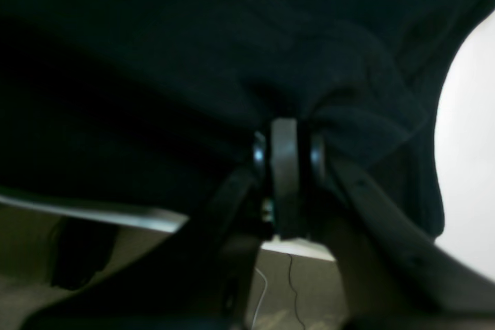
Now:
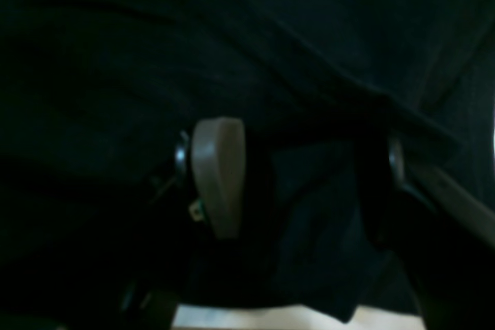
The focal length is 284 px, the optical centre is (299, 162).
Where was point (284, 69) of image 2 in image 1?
[289, 39]
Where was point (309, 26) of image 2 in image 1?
[310, 11]
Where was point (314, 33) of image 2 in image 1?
[314, 16]
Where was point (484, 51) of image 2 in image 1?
[435, 50]
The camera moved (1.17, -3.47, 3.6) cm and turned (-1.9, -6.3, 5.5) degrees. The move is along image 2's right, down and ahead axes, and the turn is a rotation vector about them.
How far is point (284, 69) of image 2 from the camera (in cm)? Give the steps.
In image 1: (289, 39)
Lens distortion: small
With the camera's turn undone = (289, 39) rotated by (1.9, 6.3, -5.5) degrees = (308, 28)
Parallax in y = 28 − 69 = -41 px
Pixels from centre = 28 − 162 = -134 px
Depth = (focal length × move down − pixels from centre × move ahead) ÷ parallax = (284 × (-3.47) − (-134) × 3.6) ÷ (-41) = (-985.48 − (-482.4)) ÷ (-41) = -503.08 ÷ (-41) = 12.3 cm
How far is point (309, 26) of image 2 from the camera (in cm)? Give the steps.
In image 1: (310, 11)
Lens distortion: small
With the camera's turn undone = (310, 11) rotated by (1.9, 6.3, -5.5) degrees = (327, -4)
Parallax in y = -4 − 26 = -30 px
Pixels from centre = -4 − 162 = -166 px
Depth = (focal length × move down − pixels from centre × move ahead) ÷ parallax = (284 × (-3.47) − (-166) × 3.6) ÷ (-30) = (-985.48 − (-597.6)) ÷ (-30) = -387.88 ÷ (-30) = 12.9 cm
